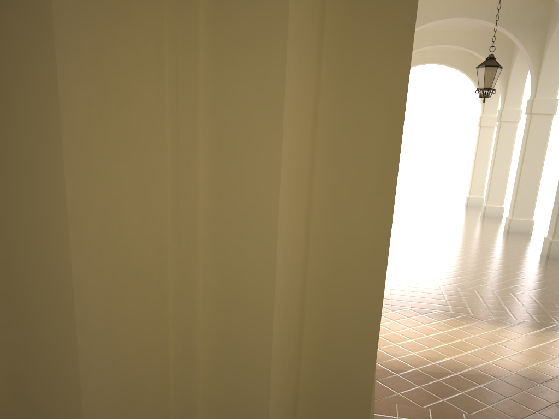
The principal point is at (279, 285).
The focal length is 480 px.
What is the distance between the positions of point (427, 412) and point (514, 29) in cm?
1380

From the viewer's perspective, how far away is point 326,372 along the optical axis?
118 inches

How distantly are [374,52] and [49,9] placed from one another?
73.9 inches

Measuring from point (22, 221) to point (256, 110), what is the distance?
2.95 feet

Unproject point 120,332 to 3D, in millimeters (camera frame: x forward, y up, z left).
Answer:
(1387, -136, 462)

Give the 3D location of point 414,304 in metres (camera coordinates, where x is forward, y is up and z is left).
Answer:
(7.48, -0.30, -2.11)

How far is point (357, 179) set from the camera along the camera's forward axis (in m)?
2.64

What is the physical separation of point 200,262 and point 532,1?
15.9 m

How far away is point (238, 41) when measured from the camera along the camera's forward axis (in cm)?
164

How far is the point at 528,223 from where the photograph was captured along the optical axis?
15002 millimetres

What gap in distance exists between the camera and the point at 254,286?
1.87m

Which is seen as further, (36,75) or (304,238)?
(304,238)

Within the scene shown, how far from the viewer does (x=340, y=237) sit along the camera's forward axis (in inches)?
108

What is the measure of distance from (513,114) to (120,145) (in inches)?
774

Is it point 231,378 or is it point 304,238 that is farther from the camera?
point 304,238

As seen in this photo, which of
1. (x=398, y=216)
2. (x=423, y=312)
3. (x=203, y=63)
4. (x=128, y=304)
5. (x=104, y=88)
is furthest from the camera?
(x=398, y=216)

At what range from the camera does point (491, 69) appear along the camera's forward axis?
30.0 feet

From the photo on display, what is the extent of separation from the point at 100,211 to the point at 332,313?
1864mm

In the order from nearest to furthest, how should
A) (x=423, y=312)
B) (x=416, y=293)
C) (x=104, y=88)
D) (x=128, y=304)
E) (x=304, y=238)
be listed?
(x=104, y=88)
(x=128, y=304)
(x=304, y=238)
(x=423, y=312)
(x=416, y=293)

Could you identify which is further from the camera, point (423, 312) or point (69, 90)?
point (423, 312)

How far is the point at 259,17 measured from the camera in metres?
1.60

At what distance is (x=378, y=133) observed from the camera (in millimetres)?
2558

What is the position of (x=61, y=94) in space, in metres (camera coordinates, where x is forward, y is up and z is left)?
(1.03, 0.41, 0.47)
